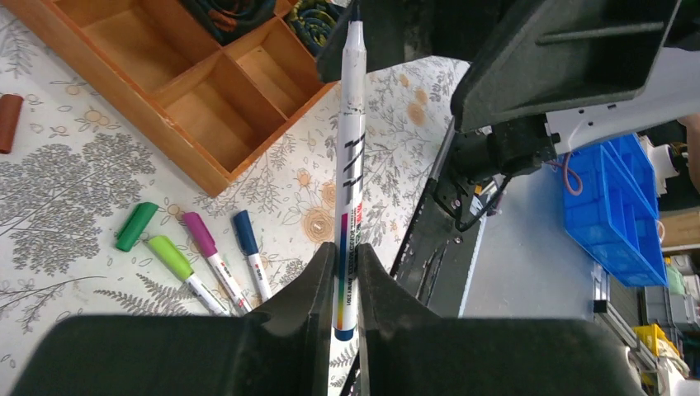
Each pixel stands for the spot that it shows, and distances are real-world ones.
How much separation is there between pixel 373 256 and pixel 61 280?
248 millimetres

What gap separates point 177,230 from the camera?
0.983 ft

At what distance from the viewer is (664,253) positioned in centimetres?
351.4

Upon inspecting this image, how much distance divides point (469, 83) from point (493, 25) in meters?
0.09

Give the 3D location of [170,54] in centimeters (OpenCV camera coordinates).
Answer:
(-17.1, -13.8, 33.2)

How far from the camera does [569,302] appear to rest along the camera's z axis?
0.69 meters

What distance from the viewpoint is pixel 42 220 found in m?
0.25

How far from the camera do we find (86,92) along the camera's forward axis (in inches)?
11.21

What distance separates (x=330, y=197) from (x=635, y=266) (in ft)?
2.55

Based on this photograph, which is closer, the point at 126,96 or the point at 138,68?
the point at 126,96

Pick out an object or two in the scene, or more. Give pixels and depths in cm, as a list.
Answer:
- table (66, 190): 26.1 cm
- dark green cap (136, 225): 27.4 cm
- pen (351, 140): 12.6 cm
- dark red cap (7, 122): 24.3 cm

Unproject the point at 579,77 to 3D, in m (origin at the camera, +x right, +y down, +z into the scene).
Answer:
(0.086, -0.046, 0.132)

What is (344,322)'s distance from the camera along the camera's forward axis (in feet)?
0.45

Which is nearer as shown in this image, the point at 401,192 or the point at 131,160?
the point at 131,160

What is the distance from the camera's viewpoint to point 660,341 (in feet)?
8.48

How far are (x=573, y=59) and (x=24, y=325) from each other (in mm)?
337

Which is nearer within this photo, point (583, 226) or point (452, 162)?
point (452, 162)

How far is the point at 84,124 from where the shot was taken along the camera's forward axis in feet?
0.91
